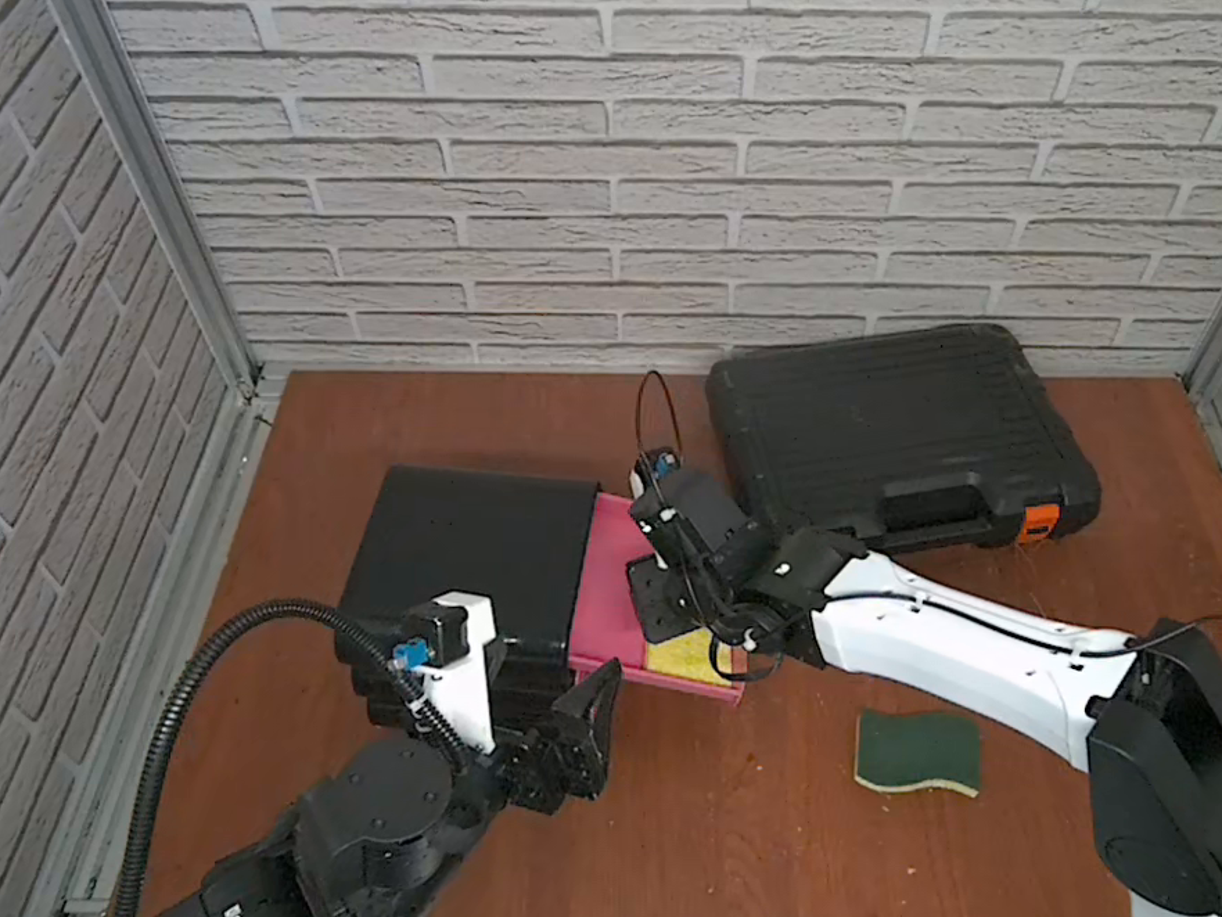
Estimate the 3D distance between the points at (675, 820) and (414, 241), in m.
0.690
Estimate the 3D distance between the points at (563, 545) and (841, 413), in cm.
38.9
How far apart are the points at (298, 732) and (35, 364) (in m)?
0.395
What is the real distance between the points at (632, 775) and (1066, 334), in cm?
75.5
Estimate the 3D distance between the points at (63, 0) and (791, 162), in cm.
69.2
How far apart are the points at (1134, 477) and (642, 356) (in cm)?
59.8
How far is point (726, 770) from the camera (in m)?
0.918
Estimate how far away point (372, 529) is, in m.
0.856
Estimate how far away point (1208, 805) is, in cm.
51.1
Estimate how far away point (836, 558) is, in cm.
64.8
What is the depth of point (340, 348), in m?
1.250
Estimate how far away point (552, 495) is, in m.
0.888
